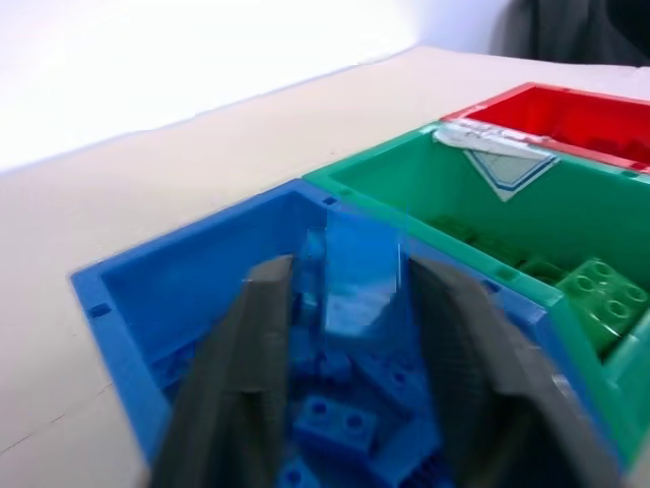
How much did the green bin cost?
I can't tell the green bin's price from a photo.

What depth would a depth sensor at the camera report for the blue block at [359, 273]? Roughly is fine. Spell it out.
Ten centimetres.

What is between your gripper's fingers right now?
A blue block

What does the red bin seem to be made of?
The red bin seems to be made of plastic.

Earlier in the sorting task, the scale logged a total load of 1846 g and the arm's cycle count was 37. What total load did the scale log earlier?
The scale logged a total load of 1846 g.

